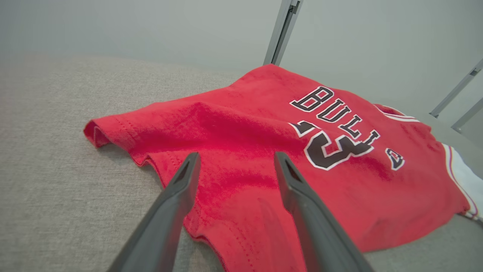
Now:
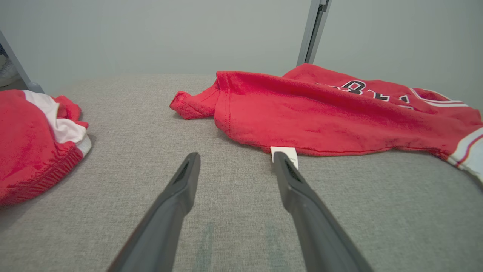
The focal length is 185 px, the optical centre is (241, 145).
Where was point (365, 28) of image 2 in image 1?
[331, 37]
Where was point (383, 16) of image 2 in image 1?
[349, 28]
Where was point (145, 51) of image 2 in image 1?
[89, 25]
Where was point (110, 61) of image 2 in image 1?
[43, 32]
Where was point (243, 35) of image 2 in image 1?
[208, 25]
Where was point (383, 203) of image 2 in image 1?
hidden
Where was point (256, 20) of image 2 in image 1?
[223, 10]
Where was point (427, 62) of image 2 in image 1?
[381, 78]
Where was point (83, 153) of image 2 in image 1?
out of view
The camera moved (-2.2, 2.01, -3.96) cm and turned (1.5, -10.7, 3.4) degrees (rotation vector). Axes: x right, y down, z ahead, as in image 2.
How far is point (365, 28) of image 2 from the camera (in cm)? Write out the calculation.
In image 1: (331, 37)
Lens distortion: small
With the camera's turn undone = (331, 37) rotated by (-1.5, 10.7, -3.4) degrees = (369, 25)
Disparity in x = 369 - 365 = 4 px, too small to triangulate
Estimated depth ~ 62.6 cm
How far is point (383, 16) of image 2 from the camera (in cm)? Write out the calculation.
In image 1: (349, 28)
Lens distortion: too large to triangulate
Estimated depth ~ 60.3 cm
